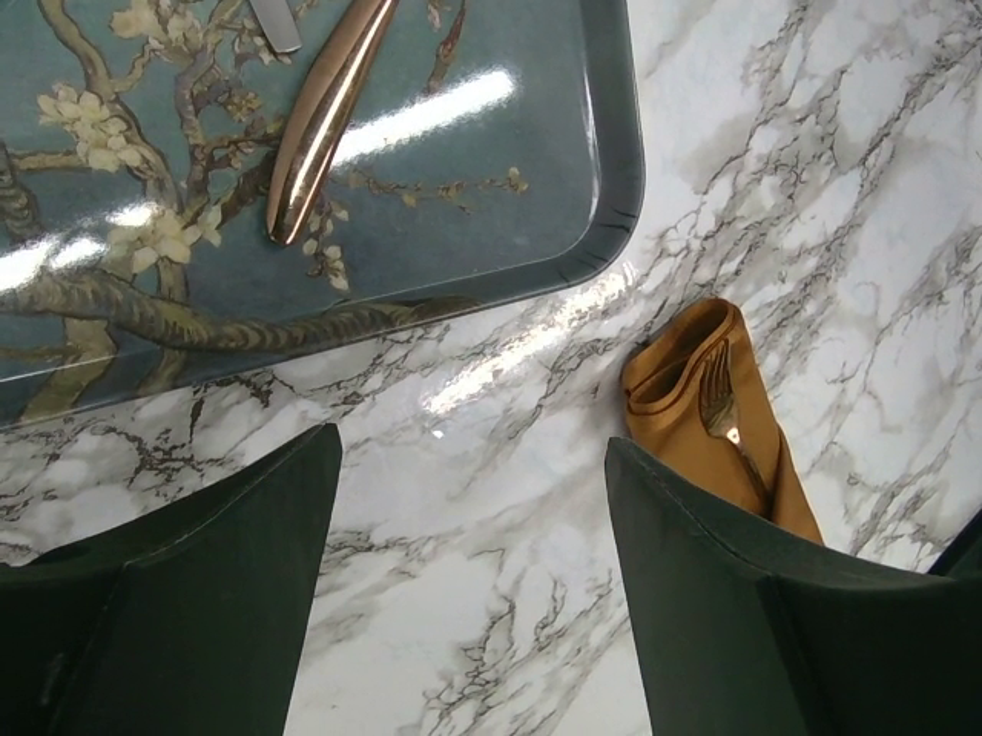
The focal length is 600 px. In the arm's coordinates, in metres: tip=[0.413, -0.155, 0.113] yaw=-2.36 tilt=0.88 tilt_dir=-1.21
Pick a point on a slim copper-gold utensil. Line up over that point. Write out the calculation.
Slim copper-gold utensil: at (318, 121)
Spot straight below the gripper: (372, 403)
Gap right in the image ≈ -0.021 m
Gap up in the image ≈ 0.098 m
Image right, in the arm's axes = (cos(yaw), sin(yaw)) = (cos(-2.36), sin(-2.36)) = (-0.710, -0.704)
Image up, in the arm's axes = (-sin(yaw), cos(yaw)) = (0.704, -0.710)
Move = gap right × image right + gap up × image up = -0.021 × (-0.710, -0.704) + 0.098 × (0.704, -0.710) = (0.084, -0.055) m
Target = tip + move = (0.413, -0.155) + (0.084, -0.055) = (0.497, -0.210) m
Distance to move = √(0.084² + (-0.055)²) = 0.100 m
Lined up to begin with (within 0.02 m)? 0.100 ≥ 0.02, so no
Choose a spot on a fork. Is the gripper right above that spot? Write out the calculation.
Fork: at (717, 402)
Spot straight below the gripper: (372, 403)
Gap right in the image ≈ 0.169 m
Gap up in the image ≈ -0.010 m
Image right, in the arm's axes = (cos(yaw), sin(yaw)) = (cos(-2.36), sin(-2.36)) = (-0.710, -0.704)
Image up, in the arm's axes = (-sin(yaw), cos(yaw)) = (0.704, -0.710)
Move = gap right × image right + gap up × image up = 0.169 × (-0.710, -0.704) + (-0.010) × (0.704, -0.710) = (-0.127, -0.112) m
Target = tip + move = (0.413, -0.155) + (-0.127, -0.112) = (0.286, -0.267) m
Distance to move = √((-0.127)² + (-0.112)²) = 0.169 m
Lined up (within 0.02 m)? 0.169 ≥ 0.02, so no
